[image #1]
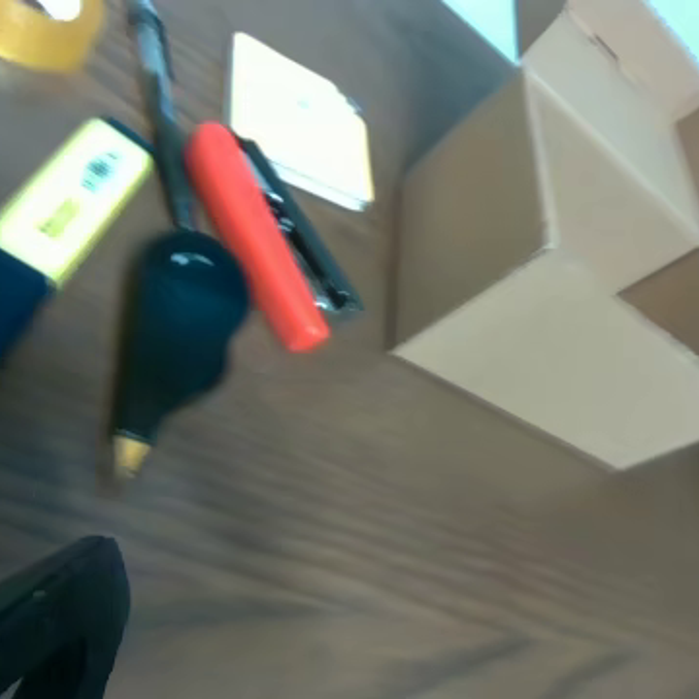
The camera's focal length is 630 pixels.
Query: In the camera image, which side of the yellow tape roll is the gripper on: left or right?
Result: Right
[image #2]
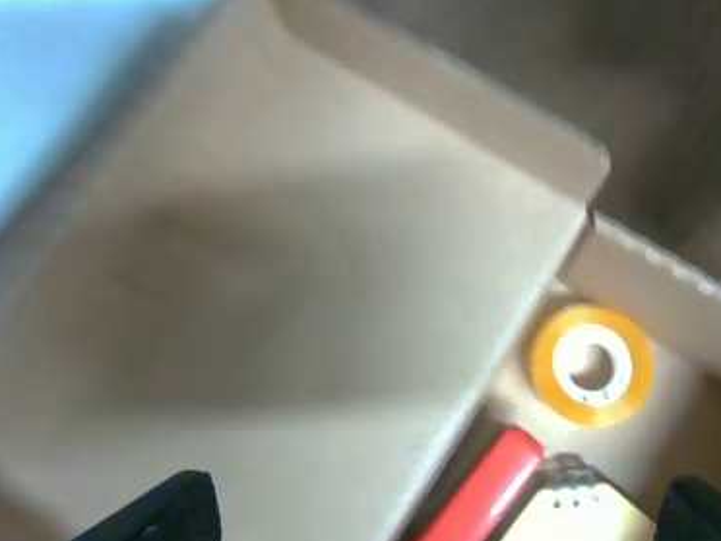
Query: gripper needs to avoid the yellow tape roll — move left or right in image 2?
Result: Left
